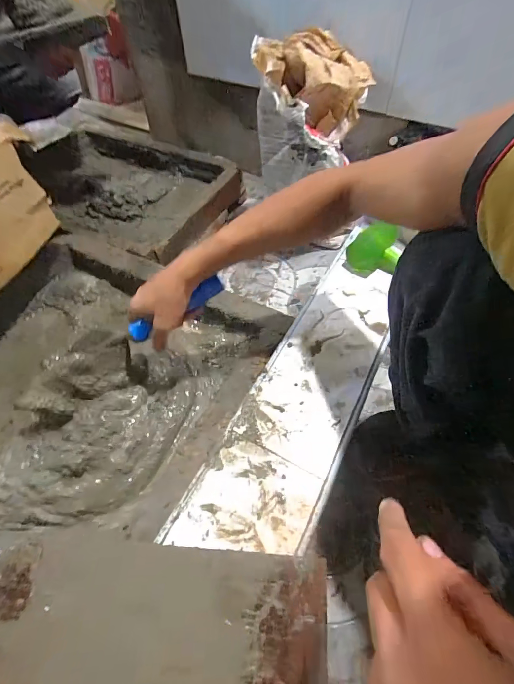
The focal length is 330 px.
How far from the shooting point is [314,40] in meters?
0.638

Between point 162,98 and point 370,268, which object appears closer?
point 370,268

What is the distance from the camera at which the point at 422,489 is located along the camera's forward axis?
0.579 m

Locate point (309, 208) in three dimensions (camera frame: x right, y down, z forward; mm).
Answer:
(67, -167, 403)

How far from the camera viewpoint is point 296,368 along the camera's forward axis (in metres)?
0.526

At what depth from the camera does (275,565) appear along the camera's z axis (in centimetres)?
37.7

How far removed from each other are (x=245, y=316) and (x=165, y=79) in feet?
2.585

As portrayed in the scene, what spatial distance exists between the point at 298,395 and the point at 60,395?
0.350 metres

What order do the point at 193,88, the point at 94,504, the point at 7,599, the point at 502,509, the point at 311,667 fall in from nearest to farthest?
the point at 311,667 → the point at 7,599 → the point at 94,504 → the point at 502,509 → the point at 193,88

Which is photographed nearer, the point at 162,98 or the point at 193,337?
the point at 193,337

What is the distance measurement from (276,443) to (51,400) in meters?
0.332

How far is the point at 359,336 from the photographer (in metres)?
0.556

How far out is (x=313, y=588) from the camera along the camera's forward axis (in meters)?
0.365

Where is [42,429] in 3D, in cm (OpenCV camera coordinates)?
(-33.6, 13.6, 55.6)

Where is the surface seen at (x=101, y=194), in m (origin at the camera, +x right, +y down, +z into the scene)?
(-0.428, -0.412, 0.935)

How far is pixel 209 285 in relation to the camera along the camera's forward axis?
486mm

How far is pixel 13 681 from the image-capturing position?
342 millimetres

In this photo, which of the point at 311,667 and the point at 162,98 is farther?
the point at 162,98

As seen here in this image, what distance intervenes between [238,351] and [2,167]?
51.6cm

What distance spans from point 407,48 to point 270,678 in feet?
3.461

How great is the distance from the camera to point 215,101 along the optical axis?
0.964 m

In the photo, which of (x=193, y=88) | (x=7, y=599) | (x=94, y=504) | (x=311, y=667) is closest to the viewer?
(x=311, y=667)

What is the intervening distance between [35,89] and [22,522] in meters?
0.977
